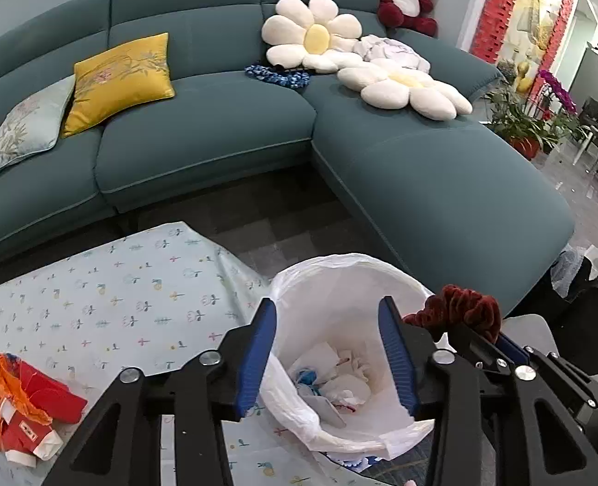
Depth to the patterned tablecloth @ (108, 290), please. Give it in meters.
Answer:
Its depth is about 0.348 m.
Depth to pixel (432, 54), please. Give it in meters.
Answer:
Its depth is about 1.099 m.
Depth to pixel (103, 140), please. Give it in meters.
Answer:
Its depth is about 0.678 m.
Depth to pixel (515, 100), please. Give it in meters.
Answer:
Its depth is about 1.162 m.
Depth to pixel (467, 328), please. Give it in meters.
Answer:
Its depth is about 0.144 m.
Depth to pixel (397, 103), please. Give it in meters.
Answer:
Its depth is about 0.767 m.
